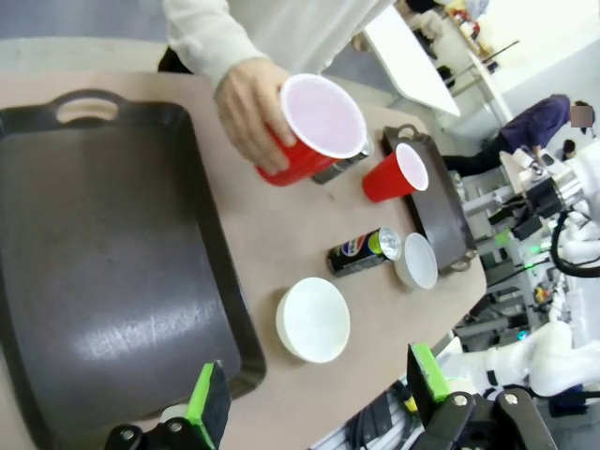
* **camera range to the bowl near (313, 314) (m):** 0.436
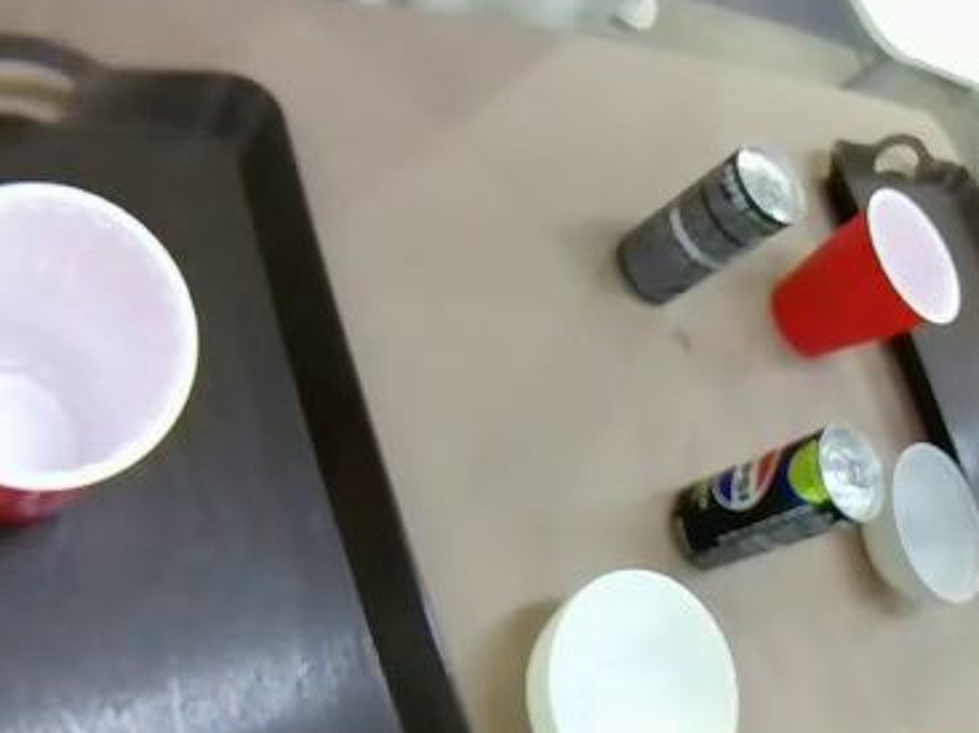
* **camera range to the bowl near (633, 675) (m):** 0.437
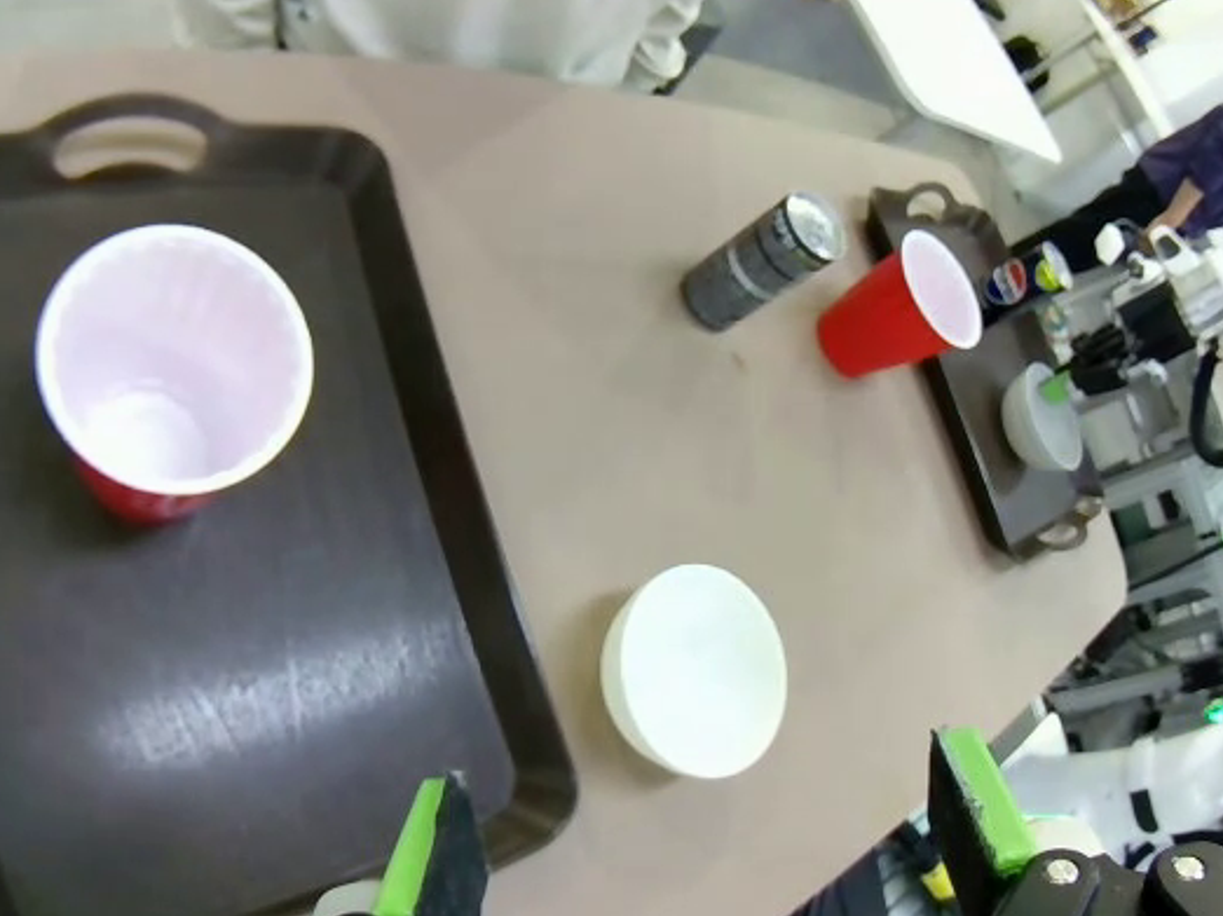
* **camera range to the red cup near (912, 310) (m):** 0.591
